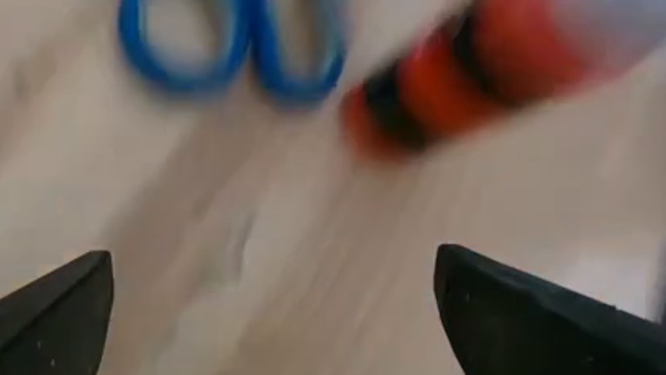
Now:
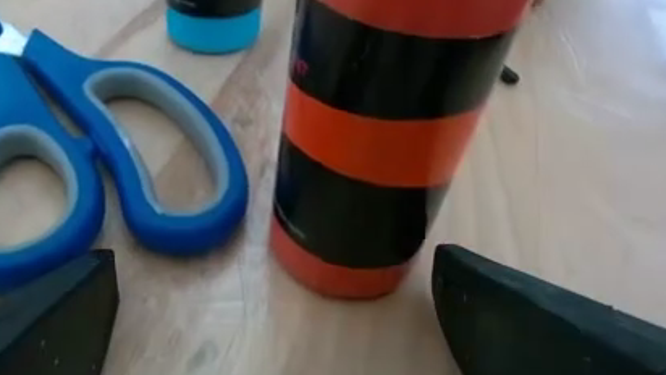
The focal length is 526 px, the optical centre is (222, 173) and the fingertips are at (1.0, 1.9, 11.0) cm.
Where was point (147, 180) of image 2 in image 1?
[279, 42]
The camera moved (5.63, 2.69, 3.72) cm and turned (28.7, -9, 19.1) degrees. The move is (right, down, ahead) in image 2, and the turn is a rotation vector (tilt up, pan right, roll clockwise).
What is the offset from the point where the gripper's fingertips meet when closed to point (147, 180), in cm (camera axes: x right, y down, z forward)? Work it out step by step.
Same point in image 1: (279, 42)
Lens distortion: small
With the camera's turn undone = (279, 42) rotated by (-28.7, 9, -19.1) degrees = (362, 280)
Parallax in x = 362 - 147 = 215 px
Pixels from centre = 362 - 222 = 140 px
Depth = (focal length * move right - pixels from centre * move ahead) / parallax = (526 * 5.63 - 140 * 3.72) / 215 = (2961.38 - 520.8) / 215 = 2440.58 / 215 = 11.4 cm
Right of the camera = (x - centre x) * depth / focal length = (147 - 222) * 11.4 / 526 = -1.6 cm
Down from the camera = (y - centre y) * depth / focal length = (180 - 173) * 11.4 / 526 = 0.2 cm
Offset = (right, down, depth) - fingertips = (-1.6, 0.2, 11.4) - (1.0, 1.9, 11.0) = (-2.6, -1.7, 0.4) cm
Between the fingers? maybe
